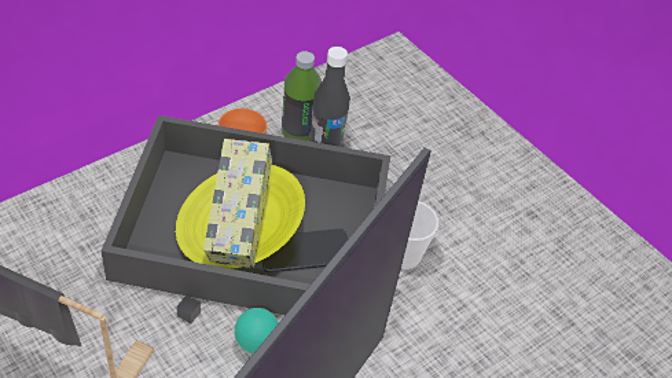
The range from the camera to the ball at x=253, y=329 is 1.23 m.
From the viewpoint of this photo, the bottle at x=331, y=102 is 1.43 m away.
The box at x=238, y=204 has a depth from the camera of 1.28 m.
